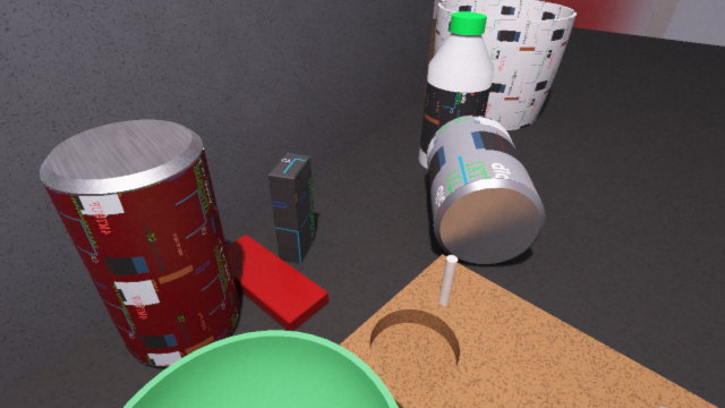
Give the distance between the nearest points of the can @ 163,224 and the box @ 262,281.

4 millimetres

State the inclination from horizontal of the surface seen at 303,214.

90 degrees

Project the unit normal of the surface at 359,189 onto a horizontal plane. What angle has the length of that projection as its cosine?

90 degrees

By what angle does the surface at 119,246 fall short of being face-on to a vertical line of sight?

90 degrees

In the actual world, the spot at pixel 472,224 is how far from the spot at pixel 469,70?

149 millimetres

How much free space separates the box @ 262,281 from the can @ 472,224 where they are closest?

85 millimetres

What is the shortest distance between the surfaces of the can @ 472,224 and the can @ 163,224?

136 millimetres

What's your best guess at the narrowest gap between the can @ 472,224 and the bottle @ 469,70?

22 millimetres

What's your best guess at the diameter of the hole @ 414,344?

49 millimetres

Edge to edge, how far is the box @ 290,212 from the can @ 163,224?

42 millimetres

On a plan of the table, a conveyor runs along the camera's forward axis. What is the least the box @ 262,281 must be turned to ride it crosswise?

41 degrees

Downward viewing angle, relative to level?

35 degrees

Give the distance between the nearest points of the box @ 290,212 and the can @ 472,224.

88 millimetres

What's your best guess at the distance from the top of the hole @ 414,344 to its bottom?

13 millimetres

